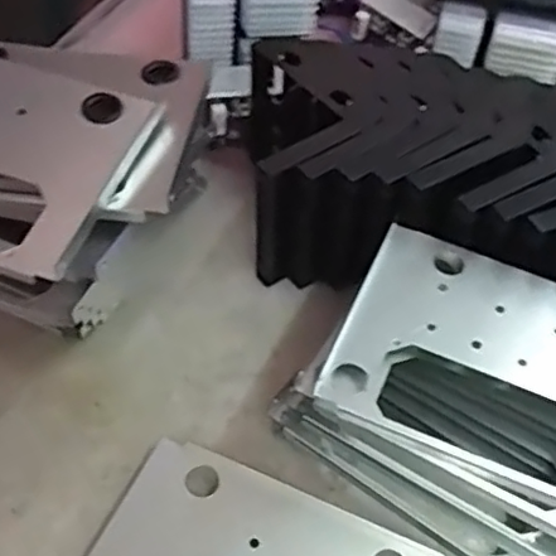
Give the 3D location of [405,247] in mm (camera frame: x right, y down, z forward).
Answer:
(80, -16, 467)

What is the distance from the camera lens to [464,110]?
50.9cm

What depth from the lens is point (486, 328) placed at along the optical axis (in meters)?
0.431

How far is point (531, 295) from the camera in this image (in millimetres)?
454

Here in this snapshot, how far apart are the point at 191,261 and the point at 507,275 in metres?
0.222

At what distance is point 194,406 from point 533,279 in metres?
0.231

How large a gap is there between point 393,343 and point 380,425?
50 mm

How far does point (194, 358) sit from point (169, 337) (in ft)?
0.080

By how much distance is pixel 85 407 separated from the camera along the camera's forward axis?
456 millimetres

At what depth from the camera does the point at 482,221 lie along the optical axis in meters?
0.463

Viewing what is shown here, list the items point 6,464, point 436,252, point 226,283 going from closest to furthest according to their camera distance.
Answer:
1. point 6,464
2. point 436,252
3. point 226,283

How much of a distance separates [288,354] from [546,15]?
33.1 centimetres

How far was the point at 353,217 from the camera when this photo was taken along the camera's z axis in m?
0.486

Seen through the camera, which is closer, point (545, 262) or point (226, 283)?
point (545, 262)

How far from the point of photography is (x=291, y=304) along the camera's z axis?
0.529 m

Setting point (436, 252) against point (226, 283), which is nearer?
point (436, 252)

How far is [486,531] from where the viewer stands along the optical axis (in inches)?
16.01

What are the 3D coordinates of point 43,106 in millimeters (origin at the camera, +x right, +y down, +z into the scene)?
(-145, -102, 476)

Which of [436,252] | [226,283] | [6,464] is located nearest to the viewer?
[6,464]

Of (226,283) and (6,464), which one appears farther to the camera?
(226,283)

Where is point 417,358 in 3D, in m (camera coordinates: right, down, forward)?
(0.082, 0.049, 0.420)

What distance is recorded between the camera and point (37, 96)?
48.4 centimetres

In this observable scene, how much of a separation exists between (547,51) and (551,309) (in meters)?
0.247
